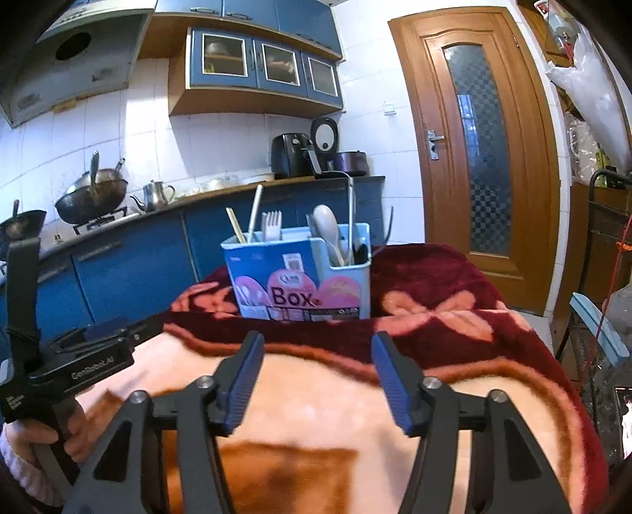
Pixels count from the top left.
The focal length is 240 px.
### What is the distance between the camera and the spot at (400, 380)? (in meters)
0.079 meters from the camera.

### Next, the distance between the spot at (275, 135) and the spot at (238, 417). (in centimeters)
Around 167.3 centimeters.

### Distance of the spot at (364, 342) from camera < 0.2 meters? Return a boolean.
false

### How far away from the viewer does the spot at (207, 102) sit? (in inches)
I'd estimate 35.6 inches.

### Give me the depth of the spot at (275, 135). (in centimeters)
About 140.8 centimeters.

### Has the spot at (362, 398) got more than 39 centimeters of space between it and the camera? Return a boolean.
false

